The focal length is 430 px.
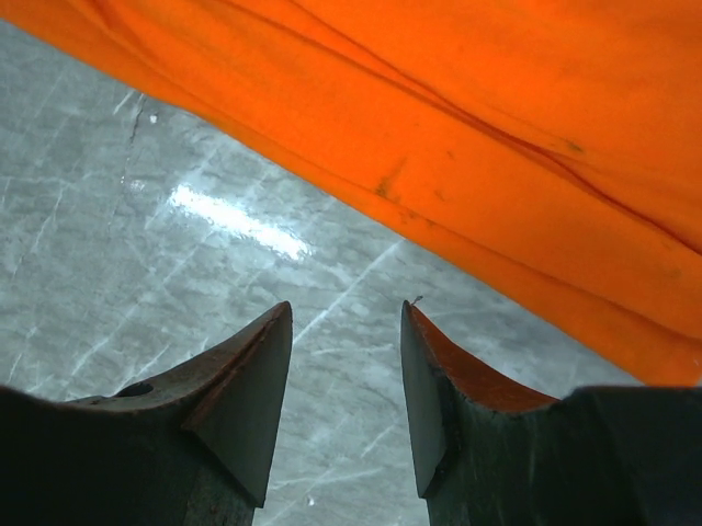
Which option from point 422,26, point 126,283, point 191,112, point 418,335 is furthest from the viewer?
point 126,283

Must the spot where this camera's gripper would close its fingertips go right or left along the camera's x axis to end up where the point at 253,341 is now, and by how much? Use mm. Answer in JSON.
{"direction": "left", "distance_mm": 21}

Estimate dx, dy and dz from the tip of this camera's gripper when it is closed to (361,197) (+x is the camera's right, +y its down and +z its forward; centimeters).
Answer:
(0.6, -5.0, 6.8)

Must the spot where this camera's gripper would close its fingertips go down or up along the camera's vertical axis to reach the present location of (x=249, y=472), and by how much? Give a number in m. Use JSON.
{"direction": "down", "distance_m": 0.029}

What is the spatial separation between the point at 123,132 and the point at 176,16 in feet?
0.222

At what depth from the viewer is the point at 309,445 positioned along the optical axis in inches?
10.29

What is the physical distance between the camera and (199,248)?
24.3 cm

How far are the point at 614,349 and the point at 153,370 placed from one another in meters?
0.262

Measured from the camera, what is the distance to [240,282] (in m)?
0.244

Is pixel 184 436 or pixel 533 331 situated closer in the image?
pixel 184 436

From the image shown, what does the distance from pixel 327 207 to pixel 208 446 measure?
0.167 meters

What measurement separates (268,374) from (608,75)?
192 millimetres

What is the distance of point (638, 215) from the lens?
7.90 inches

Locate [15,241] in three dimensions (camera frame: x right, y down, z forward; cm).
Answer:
(-20.8, -1.2, 25.9)

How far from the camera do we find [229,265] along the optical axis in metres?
0.242

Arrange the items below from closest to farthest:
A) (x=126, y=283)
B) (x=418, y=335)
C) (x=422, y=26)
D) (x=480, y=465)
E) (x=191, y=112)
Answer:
(x=480, y=465)
(x=418, y=335)
(x=422, y=26)
(x=191, y=112)
(x=126, y=283)

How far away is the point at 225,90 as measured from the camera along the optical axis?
213mm

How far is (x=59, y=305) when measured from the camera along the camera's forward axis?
264mm

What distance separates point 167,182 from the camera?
0.237 m

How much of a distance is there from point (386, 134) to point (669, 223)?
0.455ft

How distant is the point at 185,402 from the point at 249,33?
19.3 centimetres

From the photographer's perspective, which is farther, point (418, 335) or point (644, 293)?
point (644, 293)

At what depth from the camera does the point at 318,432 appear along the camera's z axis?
25.9cm

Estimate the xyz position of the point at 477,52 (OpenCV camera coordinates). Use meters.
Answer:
(0.053, -0.095, 0.194)

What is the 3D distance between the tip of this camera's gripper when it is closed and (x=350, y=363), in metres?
0.104

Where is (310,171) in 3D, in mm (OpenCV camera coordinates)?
(-24, -45, 218)

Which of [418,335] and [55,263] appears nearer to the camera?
[418,335]
